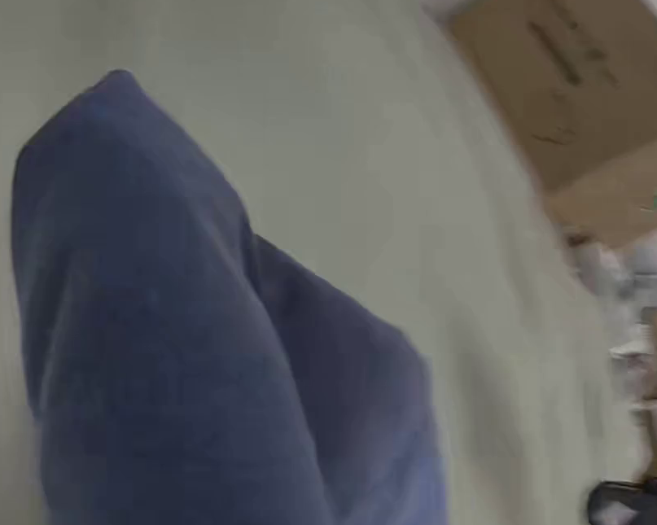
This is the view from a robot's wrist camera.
Input: What is the distance between the camera and the spot at (552,135)? Use a full sentence.
Output: Looking through the camera, the spot at (552,135) is about 981 millimetres away.
Input: Would you say the spot at (524,16) lies more than 2600 millimetres from where the camera is?
Output: no
Input: Give the 3D distance separating the spot at (356,265) and the spot at (552,135). Use a full sentence.
Output: The segment joining the spot at (356,265) and the spot at (552,135) has a length of 921 millimetres.
Input: How much distance separates the camera from the spot at (470,156)? Use a full sentence.
Output: The distance between the camera and the spot at (470,156) comes out to 597 millimetres.
Input: Depth comparison between the spot at (605,315) and the spot at (177,56): which is farther? Use a full sentence.
Output: Of the spot at (605,315) and the spot at (177,56), the one with the larger depth is the spot at (605,315).
Input: How far is the spot at (524,16) to the spot at (352,45)? Use a full sentence.
Output: The estimated distance from the spot at (352,45) to the spot at (524,16) is 875 millimetres.
Input: Give me the depth of the spot at (356,265). Use a full sentence.
Output: Seen from the camera, the spot at (356,265) lies at a depth of 266 millimetres.
Input: How far does the spot at (352,45) lie from the point of view of this shot? Use a full sentence.
Output: From the look of it, the spot at (352,45) is 463 millimetres from the camera.
